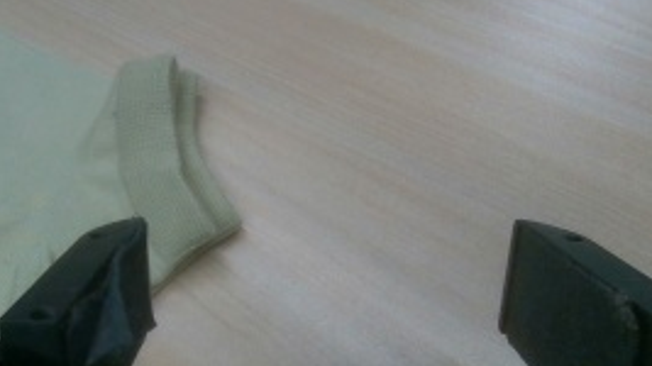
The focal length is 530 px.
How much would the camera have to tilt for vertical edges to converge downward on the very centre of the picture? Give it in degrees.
About 35 degrees
